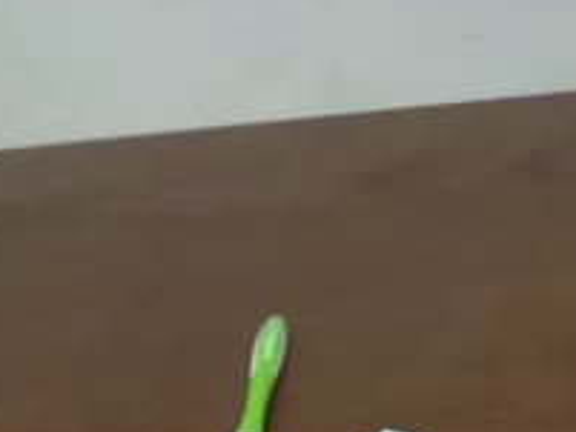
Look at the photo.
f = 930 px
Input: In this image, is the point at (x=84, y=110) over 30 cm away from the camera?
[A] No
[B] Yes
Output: B
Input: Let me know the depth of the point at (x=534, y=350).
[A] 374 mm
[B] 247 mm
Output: A
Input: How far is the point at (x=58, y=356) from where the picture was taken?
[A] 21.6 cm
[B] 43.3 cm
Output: B
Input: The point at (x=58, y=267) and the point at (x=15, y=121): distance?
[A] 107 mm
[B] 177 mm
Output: B
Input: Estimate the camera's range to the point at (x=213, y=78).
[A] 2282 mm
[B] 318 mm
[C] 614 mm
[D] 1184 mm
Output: C
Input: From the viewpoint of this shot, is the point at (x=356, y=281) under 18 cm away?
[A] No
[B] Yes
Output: A
